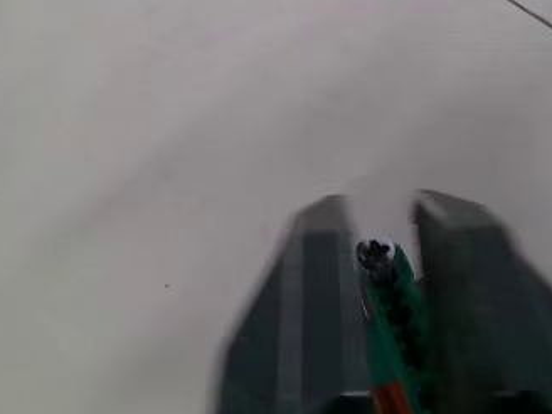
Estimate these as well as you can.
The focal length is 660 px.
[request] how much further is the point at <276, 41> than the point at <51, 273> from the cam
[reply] 2.4 centimetres
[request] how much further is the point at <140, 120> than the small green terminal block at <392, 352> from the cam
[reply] 6.5 centimetres
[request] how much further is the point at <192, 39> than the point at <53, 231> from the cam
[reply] 2.2 centimetres
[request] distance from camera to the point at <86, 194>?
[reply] 14.5 centimetres
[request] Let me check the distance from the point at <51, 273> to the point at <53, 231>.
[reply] 1.0 centimetres
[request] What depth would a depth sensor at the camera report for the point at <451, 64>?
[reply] 15.0 centimetres
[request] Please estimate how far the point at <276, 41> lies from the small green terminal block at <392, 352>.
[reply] 9.4 centimetres
